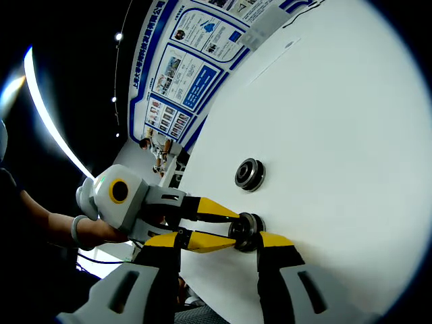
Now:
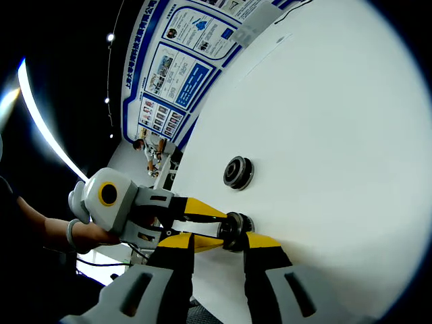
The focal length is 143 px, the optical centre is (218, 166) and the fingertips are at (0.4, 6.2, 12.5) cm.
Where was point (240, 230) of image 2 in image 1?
[253, 231]
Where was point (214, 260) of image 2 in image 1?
[224, 259]
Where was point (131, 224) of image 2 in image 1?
[140, 222]
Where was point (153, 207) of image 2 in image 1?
[164, 206]
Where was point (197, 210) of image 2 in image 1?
[210, 209]
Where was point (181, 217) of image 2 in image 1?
[193, 216]
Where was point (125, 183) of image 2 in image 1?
[136, 180]
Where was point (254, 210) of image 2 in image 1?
[265, 211]
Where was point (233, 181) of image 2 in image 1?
[245, 183]
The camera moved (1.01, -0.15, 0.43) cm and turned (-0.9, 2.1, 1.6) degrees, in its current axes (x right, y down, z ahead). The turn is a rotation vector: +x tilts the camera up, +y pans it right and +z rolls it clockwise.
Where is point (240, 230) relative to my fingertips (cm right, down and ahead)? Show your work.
In image 1: (253, 231)
Lens distortion: small
Corrected for the turn = (253, 231) rotated by (0.9, -2.1, -1.6) degrees = (249, 227)
Disparity in x = 249 - 240 = 9 px, too small to triangulate
Depth ≈ 12.2 cm
Right of the camera ≈ 2.0 cm
Down from the camera ≈ 5.9 cm
From the fingertips = (right, down, depth) - fingertips = (2.0, 5.9, 12.2) - (0.4, 6.2, 12.5) = (1.6, -0.3, -0.3) cm
Would the fingertips close on that exact spot? yes
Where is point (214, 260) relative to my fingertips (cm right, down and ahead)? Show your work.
In image 1: (224, 259)
Lens distortion: too large to triangulate
Depth ≈ 15.9 cm
Right of the camera ≈ -0.6 cm
Down from the camera ≈ 12.3 cm
From the fingertips = (right, down, depth) - fingertips = (-0.6, 12.3, 15.9) - (0.4, 6.2, 12.5) = (-1.0, 6.1, 3.4) cm
Would the fingertips close on that exact spot? no
